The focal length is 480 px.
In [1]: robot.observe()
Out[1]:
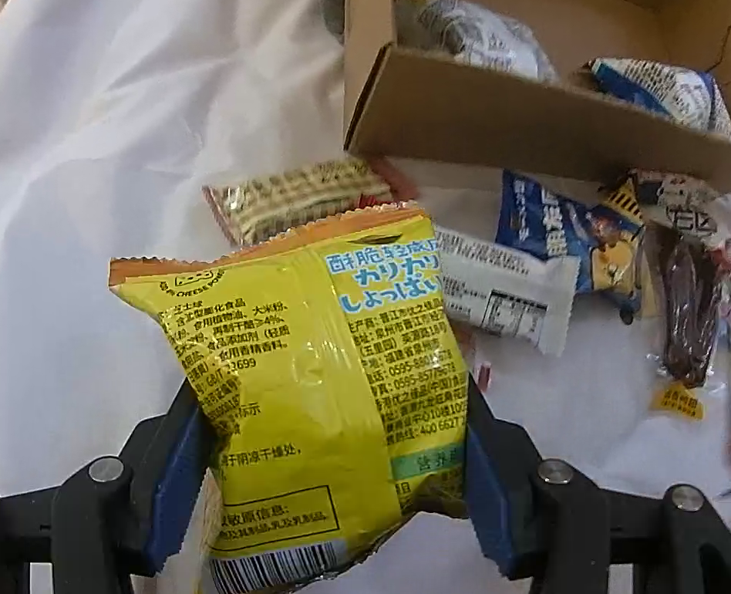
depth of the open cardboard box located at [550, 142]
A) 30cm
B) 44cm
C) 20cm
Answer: C
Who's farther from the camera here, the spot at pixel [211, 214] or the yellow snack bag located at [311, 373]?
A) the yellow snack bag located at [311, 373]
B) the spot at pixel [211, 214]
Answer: B
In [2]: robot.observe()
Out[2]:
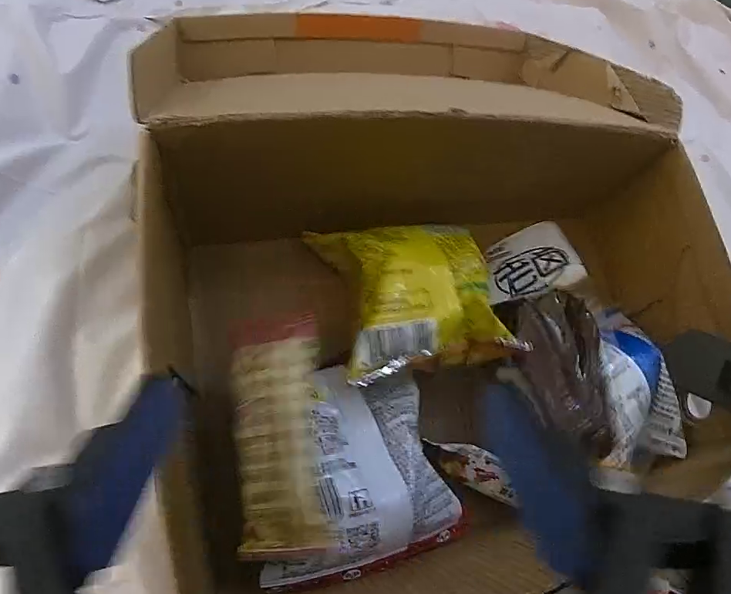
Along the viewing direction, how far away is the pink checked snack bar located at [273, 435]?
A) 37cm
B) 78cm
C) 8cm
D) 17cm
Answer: D
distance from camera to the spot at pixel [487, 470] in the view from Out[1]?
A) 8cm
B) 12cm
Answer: A
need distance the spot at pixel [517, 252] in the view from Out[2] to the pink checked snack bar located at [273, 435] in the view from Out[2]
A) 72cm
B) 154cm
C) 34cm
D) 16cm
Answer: D
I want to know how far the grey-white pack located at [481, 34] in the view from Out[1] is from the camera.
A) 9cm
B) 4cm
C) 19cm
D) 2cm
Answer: C
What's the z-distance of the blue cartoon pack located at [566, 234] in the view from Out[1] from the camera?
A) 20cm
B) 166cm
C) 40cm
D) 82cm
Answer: A
